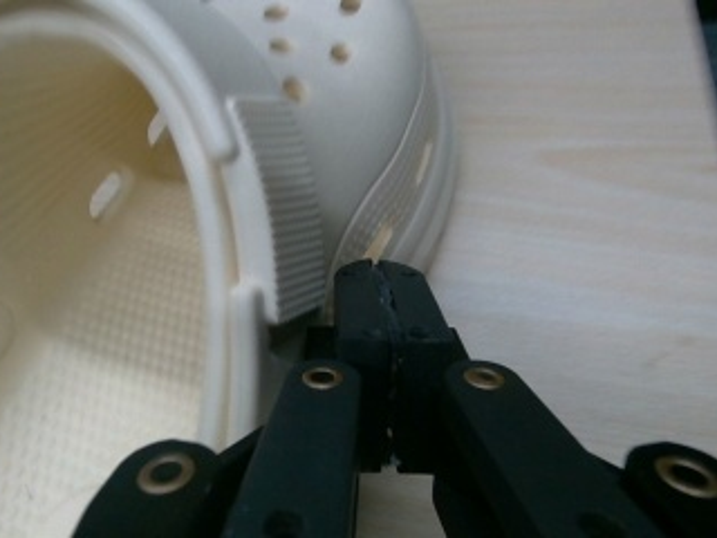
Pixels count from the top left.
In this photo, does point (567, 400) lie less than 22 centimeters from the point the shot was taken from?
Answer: yes
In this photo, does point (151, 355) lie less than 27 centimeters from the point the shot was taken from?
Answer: yes
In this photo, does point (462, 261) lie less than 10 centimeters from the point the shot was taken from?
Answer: no
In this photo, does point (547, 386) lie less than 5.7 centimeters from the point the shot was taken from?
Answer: no
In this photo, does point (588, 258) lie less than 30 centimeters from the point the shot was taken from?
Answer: yes
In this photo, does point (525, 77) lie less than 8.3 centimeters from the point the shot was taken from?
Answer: no
